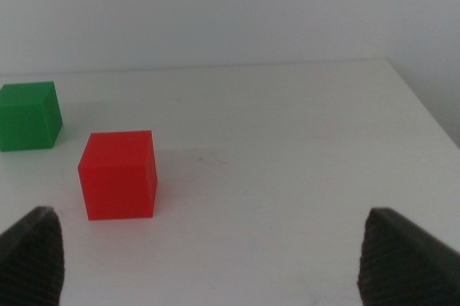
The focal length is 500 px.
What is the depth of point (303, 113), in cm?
52.6
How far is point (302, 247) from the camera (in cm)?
35.2
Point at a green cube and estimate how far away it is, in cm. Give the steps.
Pixel: (26, 116)
Endpoints: (22, 84), (27, 150)
Size in the image = sqrt((27 - 22)**2 + (150 - 84)**2) = 66 px
Real size ~ 6.7 cm
Depth = focal length * real size / size in the image = 500 * 6.7 / 66 = 50.8 cm
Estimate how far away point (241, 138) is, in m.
0.485
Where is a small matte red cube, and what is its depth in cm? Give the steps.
Pixel: (118, 176)
Endpoints: (115, 132), (120, 218)
Size in the image = sqrt((120 - 115)**2 + (218 - 132)**2) = 86 px
Real size ~ 6.7 cm
Depth = focal length * real size / size in the image = 500 * 6.7 / 86 = 39.0 cm
